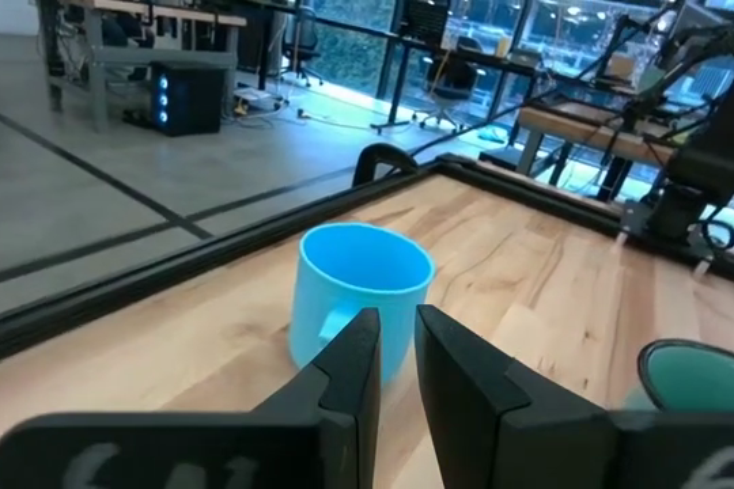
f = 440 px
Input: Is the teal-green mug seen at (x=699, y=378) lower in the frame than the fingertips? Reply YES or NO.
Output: YES
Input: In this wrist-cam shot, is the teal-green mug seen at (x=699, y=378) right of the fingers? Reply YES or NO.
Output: YES
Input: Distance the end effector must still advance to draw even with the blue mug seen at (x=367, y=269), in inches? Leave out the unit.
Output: 8.0
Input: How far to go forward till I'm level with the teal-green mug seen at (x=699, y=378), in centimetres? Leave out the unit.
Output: 10.9
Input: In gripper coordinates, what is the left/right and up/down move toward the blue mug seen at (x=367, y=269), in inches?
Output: 0.1 left; 2.8 down
